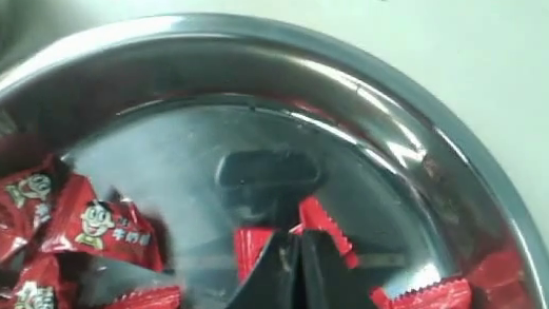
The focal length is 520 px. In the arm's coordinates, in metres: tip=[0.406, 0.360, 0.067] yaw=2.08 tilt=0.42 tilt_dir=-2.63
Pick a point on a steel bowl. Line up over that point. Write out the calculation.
Steel bowl: pixel (144, 100)
Going straight down, the gripper lands at: (298, 226)
Offset right in the image ≈ -0.058 m
Offset up in the image ≈ 0.045 m
Image right, in the arm's axes = (cos(yaw), sin(yaw)) = (cos(2.08), sin(2.08)) = (-0.487, 0.873)
Image up, in the arm's axes = (-sin(yaw), cos(yaw)) = (-0.873, -0.487)
Move = offset right × image right + offset up × image up = -0.058 × (-0.487, 0.873) + 0.045 × (-0.873, -0.487) = (-0.011, -0.073) m
New position = tip + move = (0.406, 0.360) + (-0.011, -0.073) = (0.395, 0.287) m
Length of the move = √((-0.011)² + (-0.073)²) = 0.074 m
Lined up before moving (within 0.02 m)? 0.074 ≥ 0.02, so no
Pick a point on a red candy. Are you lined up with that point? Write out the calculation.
Red candy: pixel (89, 225)
Going straight down, the gripper lands at: (298, 226)
Offset right in the image ≈ -0.072 m
Offset up in the image ≈ 0.001 m
Image right, in the arm's axes = (cos(yaw), sin(yaw)) = (cos(2.08), sin(2.08)) = (-0.487, 0.873)
Image up, in the arm's axes = (-sin(yaw), cos(yaw)) = (-0.873, -0.487)
Move = offset right × image right + offset up × image up = -0.072 × (-0.487, 0.873) + 0.001 × (-0.873, -0.487) = (0.034, -0.063) m
New position = tip + move = (0.406, 0.360) + (0.034, -0.063) = (0.440, 0.297) m
Length of the move = √(0.034² + (-0.063)²) = 0.072 m
Lined up (within 0.02 m)? 0.072 ≥ 0.02, so no
